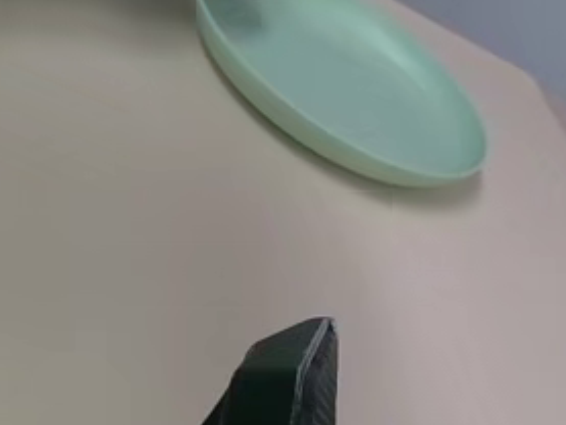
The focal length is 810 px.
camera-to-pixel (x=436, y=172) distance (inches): 18
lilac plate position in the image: no lilac plate visible
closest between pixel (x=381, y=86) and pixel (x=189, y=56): pixel (x=189, y=56)
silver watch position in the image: silver watch not visible
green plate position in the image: (x=342, y=56)
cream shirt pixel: not in the image
